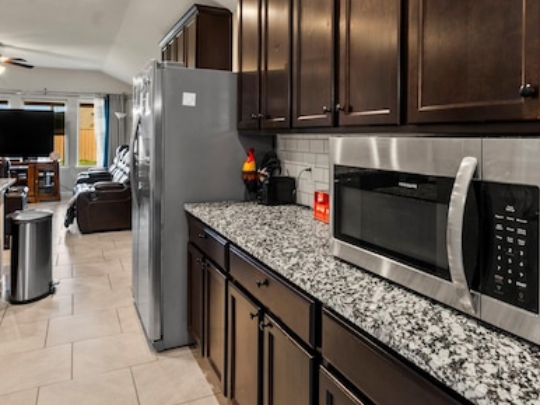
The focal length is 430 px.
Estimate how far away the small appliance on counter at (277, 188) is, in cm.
262.9
